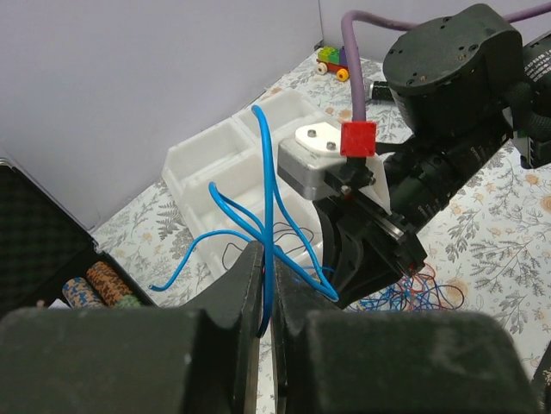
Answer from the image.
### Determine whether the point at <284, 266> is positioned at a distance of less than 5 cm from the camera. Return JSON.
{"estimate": false}

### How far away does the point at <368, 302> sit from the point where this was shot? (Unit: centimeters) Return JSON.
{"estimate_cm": 48.7}

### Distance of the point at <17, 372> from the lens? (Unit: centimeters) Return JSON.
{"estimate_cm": 3.0}

